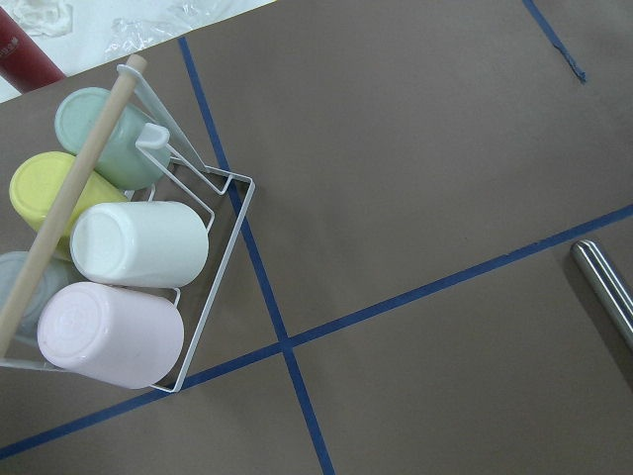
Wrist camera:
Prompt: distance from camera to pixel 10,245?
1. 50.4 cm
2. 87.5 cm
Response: 1

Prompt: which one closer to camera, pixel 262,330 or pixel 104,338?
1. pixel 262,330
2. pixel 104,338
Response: 2

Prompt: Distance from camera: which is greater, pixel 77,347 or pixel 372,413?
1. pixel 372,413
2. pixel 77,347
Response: 1

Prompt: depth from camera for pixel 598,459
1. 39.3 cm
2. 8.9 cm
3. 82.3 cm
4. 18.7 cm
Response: 1

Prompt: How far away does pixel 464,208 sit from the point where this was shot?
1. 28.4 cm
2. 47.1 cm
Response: 2

